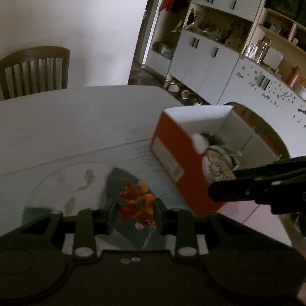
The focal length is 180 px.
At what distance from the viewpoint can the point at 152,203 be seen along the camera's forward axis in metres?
0.146

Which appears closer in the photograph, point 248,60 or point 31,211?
point 31,211

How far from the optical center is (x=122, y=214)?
14.3 cm

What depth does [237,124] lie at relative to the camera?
0.479 metres

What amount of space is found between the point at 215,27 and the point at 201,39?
0.381m

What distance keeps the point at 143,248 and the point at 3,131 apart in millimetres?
407

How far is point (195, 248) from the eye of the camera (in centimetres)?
6.2

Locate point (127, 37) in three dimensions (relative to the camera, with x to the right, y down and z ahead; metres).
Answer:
(-0.165, -0.851, 1.083)

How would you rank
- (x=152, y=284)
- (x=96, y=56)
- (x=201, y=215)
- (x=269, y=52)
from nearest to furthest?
1. (x=152, y=284)
2. (x=201, y=215)
3. (x=96, y=56)
4. (x=269, y=52)

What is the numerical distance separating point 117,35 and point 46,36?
0.494 metres

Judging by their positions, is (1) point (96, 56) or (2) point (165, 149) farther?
(1) point (96, 56)

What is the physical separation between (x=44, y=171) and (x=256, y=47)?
2.282 meters

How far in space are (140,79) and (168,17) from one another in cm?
126.1

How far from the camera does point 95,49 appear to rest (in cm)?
102.3

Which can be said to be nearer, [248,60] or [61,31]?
[61,31]

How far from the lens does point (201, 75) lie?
2095mm

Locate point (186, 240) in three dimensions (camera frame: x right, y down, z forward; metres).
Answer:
(0.015, 0.038, 0.070)

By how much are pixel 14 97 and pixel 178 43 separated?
88.59 inches

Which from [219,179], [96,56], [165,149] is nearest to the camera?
[219,179]

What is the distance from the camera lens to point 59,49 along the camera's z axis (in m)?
0.777

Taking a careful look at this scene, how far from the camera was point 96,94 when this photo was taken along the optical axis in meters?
0.509

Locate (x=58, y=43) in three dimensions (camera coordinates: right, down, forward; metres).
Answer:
(-0.572, -0.708, 0.835)

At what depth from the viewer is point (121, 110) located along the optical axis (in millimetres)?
483
